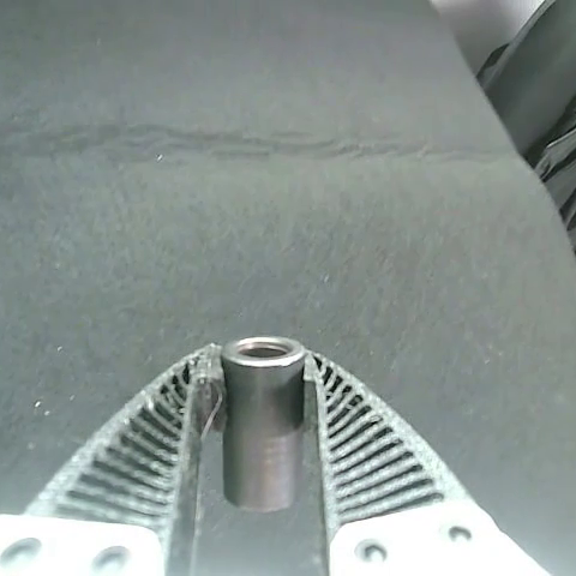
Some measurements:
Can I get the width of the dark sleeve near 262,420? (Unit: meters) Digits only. 0.02
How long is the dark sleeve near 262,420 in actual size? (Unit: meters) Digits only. 0.04
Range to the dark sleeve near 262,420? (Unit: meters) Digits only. 0.13
